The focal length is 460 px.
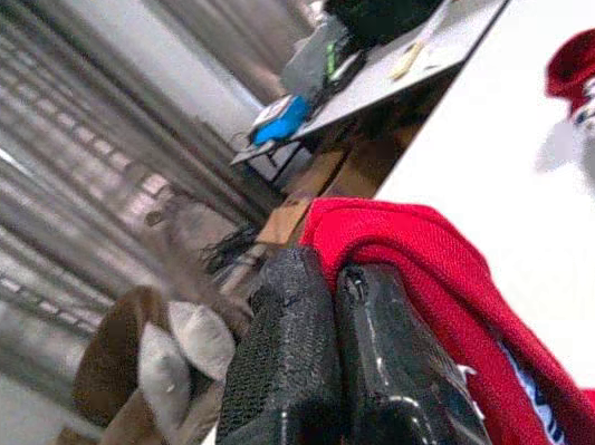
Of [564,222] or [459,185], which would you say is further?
[459,185]

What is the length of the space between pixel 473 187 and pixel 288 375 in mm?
568

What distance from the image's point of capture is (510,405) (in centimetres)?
10.4

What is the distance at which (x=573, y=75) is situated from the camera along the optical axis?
41.5 centimetres

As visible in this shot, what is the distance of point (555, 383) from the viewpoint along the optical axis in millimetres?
105

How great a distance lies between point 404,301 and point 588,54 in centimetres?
43.8

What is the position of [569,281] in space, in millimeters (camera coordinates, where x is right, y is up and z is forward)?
(233, -51, 384)

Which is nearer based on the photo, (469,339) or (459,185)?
(469,339)

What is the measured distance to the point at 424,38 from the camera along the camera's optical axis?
114.7cm

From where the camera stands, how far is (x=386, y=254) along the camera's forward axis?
0.095m

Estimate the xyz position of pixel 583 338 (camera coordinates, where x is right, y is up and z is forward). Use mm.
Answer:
(219, -89, 342)

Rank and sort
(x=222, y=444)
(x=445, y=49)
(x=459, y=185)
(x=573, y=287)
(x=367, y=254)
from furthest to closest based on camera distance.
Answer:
1. (x=445, y=49)
2. (x=459, y=185)
3. (x=573, y=287)
4. (x=367, y=254)
5. (x=222, y=444)

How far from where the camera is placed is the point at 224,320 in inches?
53.02

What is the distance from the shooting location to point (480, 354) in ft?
0.332

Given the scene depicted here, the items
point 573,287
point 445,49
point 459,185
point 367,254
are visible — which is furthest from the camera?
point 445,49

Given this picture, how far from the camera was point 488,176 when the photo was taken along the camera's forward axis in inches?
22.34

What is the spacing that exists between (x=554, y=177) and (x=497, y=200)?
66mm

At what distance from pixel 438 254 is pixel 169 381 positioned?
4.388 ft

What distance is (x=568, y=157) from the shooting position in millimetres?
479

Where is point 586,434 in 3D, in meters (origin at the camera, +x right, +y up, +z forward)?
(0.073, -0.053, 0.112)

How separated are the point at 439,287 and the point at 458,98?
30.10 inches

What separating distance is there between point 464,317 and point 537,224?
1.336 ft

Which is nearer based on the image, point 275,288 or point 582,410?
point 275,288
